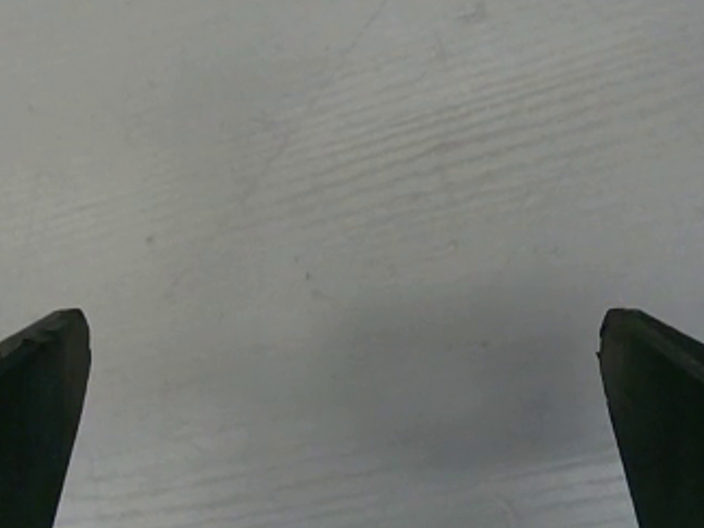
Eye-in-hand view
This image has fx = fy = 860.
Relative to the camera, the spot at pixel (316, 448) is deeper than the spot at pixel (644, 496) by 4 inches.
Relative to the camera, the spot at pixel (285, 31) sits at a depth of 9 inches.
A straight line from the spot at pixel (40, 294) to the spot at pixel (285, 31) would be 4 inches long.
The distance from the camera to the spot at pixel (174, 151) is 9 inches.
The spot at pixel (446, 1) has a depth from the camera of 8 inches.
A string stretched from the spot at pixel (316, 448) to the spot at pixel (644, 496) would measure 4 inches.
The distance between the lens and the spot at pixel (40, 294) is 9 inches.
The spot at pixel (592, 205) is at a depth of 8 inches.
